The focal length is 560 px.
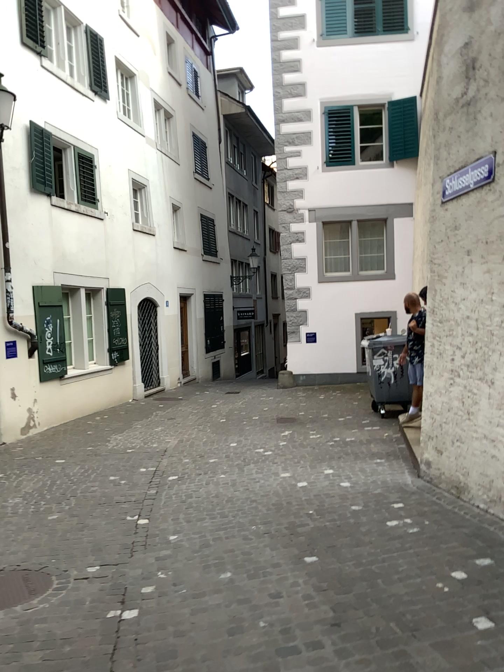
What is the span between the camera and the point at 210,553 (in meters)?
3.93

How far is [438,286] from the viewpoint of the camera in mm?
4852

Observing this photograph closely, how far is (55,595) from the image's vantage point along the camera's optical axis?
3344 mm

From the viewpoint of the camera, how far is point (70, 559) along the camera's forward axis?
13.0ft

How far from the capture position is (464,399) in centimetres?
452

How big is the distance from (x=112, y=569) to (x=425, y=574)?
2.02 m

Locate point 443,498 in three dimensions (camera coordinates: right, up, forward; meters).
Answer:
(1.65, -1.46, 4.78)

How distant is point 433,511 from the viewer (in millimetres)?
4477

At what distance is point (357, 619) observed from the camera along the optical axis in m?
2.82

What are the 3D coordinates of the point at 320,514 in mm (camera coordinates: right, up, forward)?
(577, -1547, 4637)

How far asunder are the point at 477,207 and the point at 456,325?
0.97m

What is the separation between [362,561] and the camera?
11.7ft

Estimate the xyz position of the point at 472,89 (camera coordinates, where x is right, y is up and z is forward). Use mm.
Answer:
(1789, 1932, 4496)

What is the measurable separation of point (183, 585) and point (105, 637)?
0.66m

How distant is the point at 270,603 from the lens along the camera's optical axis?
10.1 feet
